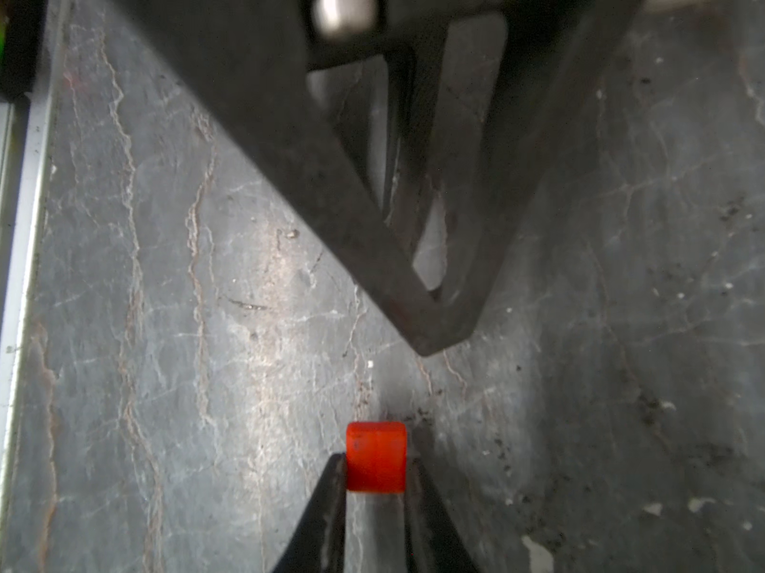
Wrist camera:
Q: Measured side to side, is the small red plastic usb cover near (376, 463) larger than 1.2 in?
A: nope
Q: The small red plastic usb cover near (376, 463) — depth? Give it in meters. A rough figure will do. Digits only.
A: 0.09
